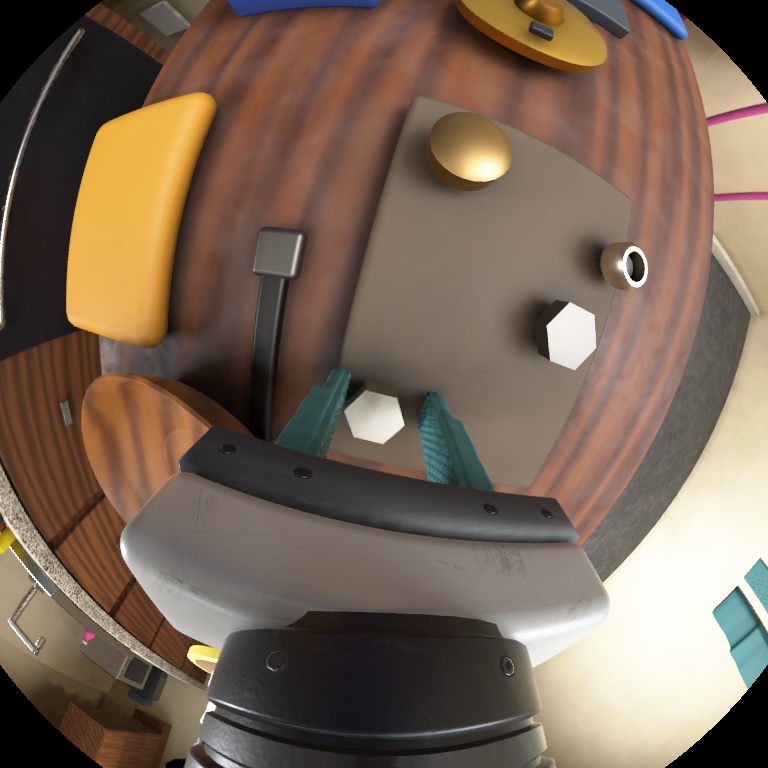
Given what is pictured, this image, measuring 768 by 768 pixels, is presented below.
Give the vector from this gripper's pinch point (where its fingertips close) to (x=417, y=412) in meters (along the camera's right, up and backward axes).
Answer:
(0.022, -0.010, -0.004)

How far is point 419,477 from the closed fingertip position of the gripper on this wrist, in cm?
9.5

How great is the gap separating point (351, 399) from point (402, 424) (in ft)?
0.11

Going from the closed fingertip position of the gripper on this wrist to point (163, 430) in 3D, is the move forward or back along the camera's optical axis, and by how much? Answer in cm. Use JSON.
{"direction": "forward", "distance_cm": 3.3}

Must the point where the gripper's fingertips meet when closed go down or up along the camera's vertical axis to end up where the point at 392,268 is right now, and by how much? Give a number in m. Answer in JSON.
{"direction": "up", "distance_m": 0.076}

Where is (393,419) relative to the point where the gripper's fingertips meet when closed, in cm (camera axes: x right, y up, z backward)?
(0.5, -1.2, 2.1)

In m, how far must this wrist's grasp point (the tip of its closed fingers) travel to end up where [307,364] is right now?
0.06

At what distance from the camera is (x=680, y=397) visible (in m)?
1.01

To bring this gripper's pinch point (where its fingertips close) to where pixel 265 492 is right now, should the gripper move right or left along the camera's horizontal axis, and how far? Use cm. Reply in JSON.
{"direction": "left", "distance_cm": 2.6}

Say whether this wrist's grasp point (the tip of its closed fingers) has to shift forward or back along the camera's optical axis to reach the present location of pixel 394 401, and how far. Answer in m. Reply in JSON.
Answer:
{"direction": "back", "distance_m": 0.025}

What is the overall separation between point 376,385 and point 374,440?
0.03 meters

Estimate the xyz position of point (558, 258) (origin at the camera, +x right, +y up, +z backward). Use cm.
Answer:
(11.3, 8.1, -15.0)

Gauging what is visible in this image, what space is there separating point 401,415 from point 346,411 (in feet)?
0.10

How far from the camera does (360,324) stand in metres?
0.17

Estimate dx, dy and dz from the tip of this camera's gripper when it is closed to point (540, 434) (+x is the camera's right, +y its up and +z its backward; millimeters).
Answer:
(119, -30, -9)

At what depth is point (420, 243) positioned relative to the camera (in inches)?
5.97

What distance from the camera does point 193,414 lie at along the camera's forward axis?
0.462ft

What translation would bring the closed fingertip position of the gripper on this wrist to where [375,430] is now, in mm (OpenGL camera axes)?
(-6, -19, 18)

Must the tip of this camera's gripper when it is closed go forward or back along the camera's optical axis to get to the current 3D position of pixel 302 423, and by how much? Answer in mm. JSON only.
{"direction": "back", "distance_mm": 80}

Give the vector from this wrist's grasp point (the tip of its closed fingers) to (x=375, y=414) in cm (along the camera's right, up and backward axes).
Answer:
(-0.6, -0.9, 2.2)
